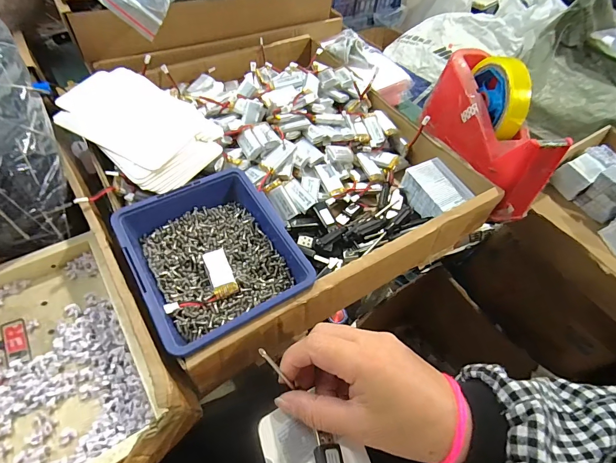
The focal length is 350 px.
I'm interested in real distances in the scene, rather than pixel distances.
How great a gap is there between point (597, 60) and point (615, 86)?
0.095m

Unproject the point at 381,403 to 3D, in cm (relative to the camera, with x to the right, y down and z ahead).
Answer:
(4.3, 10.1, 20.6)

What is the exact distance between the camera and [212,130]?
14.24 inches

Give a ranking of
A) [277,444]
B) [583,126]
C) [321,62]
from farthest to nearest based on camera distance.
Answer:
[583,126] > [321,62] > [277,444]

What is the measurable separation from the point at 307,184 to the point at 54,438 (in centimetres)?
29.7

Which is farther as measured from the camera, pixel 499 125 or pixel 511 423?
pixel 499 125

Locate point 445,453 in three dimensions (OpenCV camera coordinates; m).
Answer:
(0.080, 0.129, 0.204)

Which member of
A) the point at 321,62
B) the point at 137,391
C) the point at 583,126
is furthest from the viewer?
the point at 583,126

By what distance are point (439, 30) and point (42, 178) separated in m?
1.234

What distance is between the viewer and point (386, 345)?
22.2 cm

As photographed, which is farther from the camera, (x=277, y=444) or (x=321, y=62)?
(x=321, y=62)

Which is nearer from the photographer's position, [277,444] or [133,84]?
[277,444]

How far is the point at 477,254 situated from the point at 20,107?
32.37 inches

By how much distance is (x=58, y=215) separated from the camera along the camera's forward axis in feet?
1.037

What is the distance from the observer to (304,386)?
24.6 cm

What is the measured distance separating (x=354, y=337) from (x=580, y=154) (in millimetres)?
705

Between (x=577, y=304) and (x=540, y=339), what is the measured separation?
0.399ft

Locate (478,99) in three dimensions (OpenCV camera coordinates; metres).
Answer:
(0.193, -0.149, 0.397)

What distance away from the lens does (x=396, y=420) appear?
0.673 feet

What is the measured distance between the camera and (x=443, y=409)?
21.0 cm

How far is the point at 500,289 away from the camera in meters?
0.777

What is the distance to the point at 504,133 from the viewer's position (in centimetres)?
38.5

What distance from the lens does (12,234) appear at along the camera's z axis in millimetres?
293
